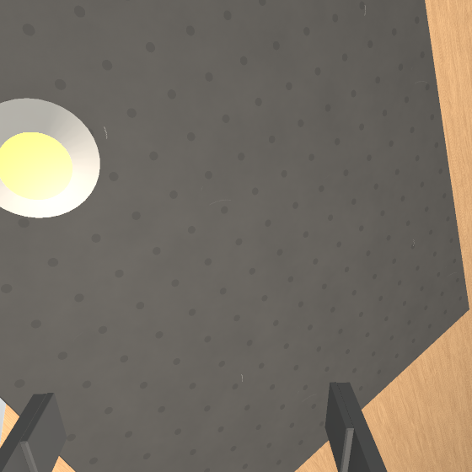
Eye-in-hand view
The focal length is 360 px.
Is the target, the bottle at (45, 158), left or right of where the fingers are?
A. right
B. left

B

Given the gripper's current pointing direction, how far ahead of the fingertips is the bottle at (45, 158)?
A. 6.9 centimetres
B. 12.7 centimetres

A

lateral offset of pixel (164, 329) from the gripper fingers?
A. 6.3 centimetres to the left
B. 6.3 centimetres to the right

A

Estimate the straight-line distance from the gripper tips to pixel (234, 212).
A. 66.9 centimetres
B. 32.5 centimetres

B

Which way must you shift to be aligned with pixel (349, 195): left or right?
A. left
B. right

B

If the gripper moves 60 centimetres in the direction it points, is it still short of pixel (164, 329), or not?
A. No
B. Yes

A

